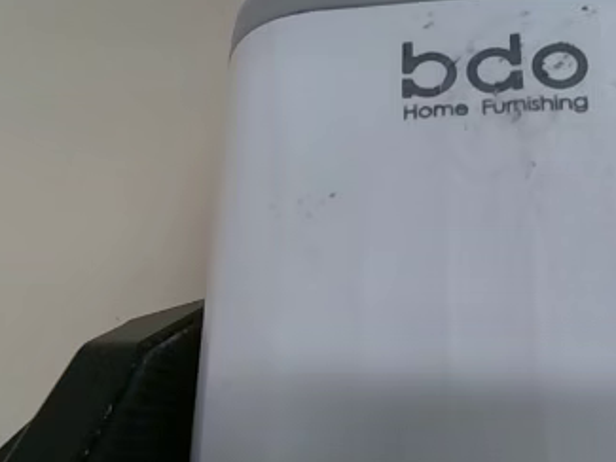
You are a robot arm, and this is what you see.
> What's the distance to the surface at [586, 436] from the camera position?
It's about 0.059 meters away.
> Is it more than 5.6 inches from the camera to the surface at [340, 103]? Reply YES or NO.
NO
